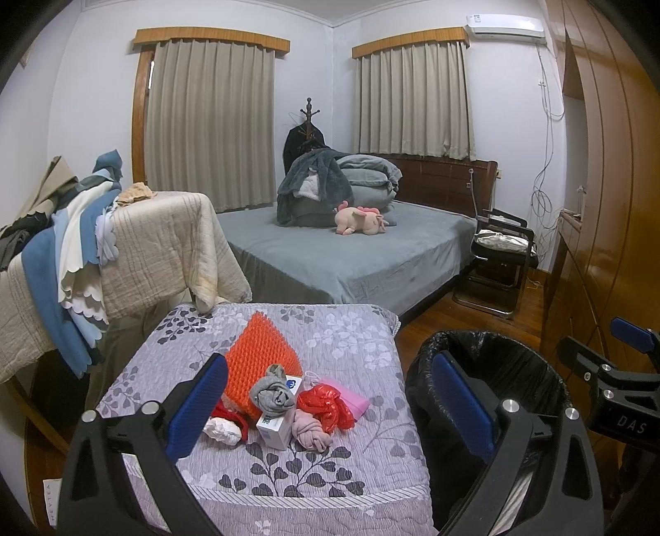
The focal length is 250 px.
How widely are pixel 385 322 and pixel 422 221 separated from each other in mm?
1425

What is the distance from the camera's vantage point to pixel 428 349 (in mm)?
444

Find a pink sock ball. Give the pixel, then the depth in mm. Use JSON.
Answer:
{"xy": [309, 432], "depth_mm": 298}

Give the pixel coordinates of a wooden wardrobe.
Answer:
(610,206)

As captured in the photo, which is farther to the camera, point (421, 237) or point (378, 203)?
point (378, 203)

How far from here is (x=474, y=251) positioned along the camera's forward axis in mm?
1438

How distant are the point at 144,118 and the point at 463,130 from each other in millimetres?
3112

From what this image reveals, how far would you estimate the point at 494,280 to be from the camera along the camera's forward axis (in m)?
1.83

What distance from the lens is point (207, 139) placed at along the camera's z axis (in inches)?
81.76

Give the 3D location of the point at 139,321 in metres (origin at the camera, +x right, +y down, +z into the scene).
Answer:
(-1.311, 0.282, 1.361)

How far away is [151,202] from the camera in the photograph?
1.708 ft

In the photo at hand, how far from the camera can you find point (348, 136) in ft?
9.82

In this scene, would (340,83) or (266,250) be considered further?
(340,83)

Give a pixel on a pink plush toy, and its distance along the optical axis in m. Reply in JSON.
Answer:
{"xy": [361, 221], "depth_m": 1.425}

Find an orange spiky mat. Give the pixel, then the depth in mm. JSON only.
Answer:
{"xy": [260, 358], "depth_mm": 368}

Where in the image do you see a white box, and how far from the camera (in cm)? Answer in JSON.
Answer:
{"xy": [274, 430], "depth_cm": 27.3}

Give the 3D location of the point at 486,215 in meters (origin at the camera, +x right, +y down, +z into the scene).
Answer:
(1.125, -0.472, 1.526)

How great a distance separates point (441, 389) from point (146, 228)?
68.3 centimetres

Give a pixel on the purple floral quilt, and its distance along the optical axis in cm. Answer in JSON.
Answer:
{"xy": [331, 466], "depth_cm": 27.3}

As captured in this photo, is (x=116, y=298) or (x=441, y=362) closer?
(x=441, y=362)

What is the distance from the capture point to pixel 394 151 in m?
2.55

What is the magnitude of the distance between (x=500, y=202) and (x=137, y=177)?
3533mm

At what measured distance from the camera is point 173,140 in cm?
182.3
